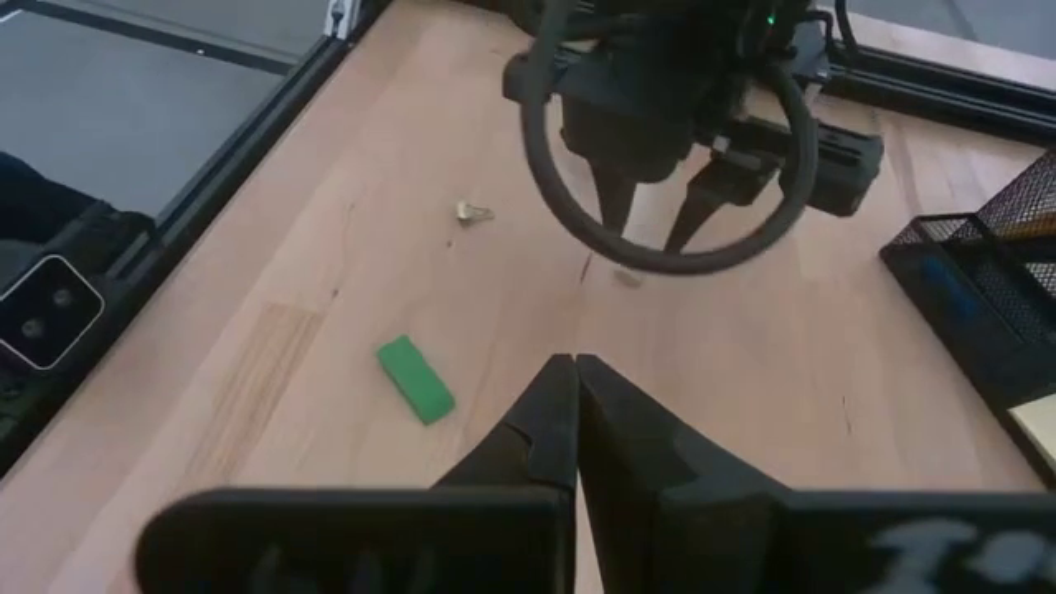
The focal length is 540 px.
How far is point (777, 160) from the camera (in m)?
0.24
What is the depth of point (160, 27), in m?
1.73
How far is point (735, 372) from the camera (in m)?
0.31
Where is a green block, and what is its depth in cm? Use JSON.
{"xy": [419, 385], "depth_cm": 27.9}
